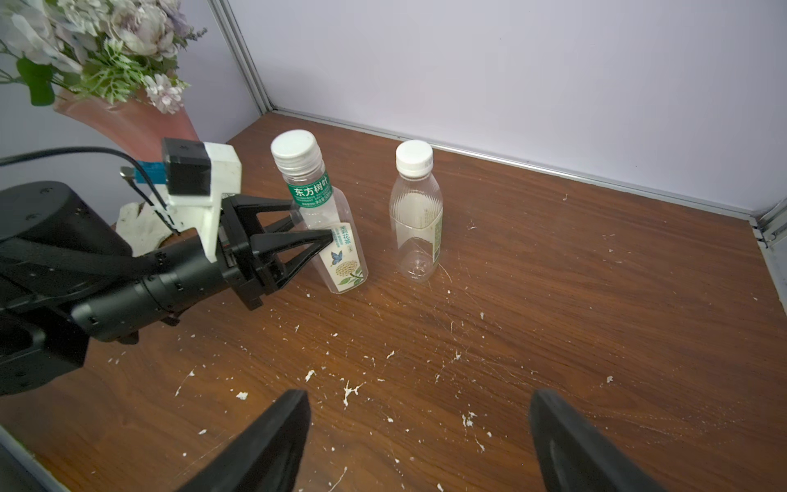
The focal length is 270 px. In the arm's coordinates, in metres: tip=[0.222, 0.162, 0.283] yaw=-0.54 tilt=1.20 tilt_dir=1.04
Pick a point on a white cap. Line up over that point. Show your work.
White cap: at (413, 151)
Going straight down, the gripper lands at: (414, 478)
Error right in the picture ≈ 0.004 m
Error up in the picture ≈ 0.251 m
Picture right, in the arm's axes = (cos(yaw), sin(yaw)) = (cos(-0.54), sin(-0.54)) = (0.858, -0.514)
Picture up, in the arm's axes = (-sin(yaw), cos(yaw)) = (0.514, 0.858)
Move = error right * picture right + error up * picture up = 0.004 * (0.858, -0.514) + 0.251 * (0.514, 0.858) = (0.132, 0.213) m
Goal = tip + move = (0.222, 0.162) + (0.132, 0.213) = (0.354, 0.375) m
Distance to move = sqrt(0.132^2 + 0.213^2) = 0.251 m
Lined up before moving (within 0.02 m)? 0.251 >= 0.02, so no
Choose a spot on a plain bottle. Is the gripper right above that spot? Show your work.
Plain bottle: at (416, 197)
Going straight down, the gripper lands at: (414, 478)
Error right in the picture ≈ 0.007 m
Error up in the picture ≈ 0.228 m
Picture right, in the arm's axes = (cos(yaw), sin(yaw)) = (cos(-0.54), sin(-0.54)) = (0.858, -0.514)
Picture up, in the arm's axes = (-sin(yaw), cos(yaw)) = (0.514, 0.858)
Move = error right * picture right + error up * picture up = 0.007 * (0.858, -0.514) + 0.228 * (0.514, 0.858) = (0.123, 0.192) m
Goal = tip + move = (0.222, 0.162) + (0.123, 0.192) = (0.345, 0.354) m
Distance to move = sqrt(0.123^2 + 0.192^2) = 0.228 m
Lined up (within 0.02 m)? 0.228 >= 0.02, so no
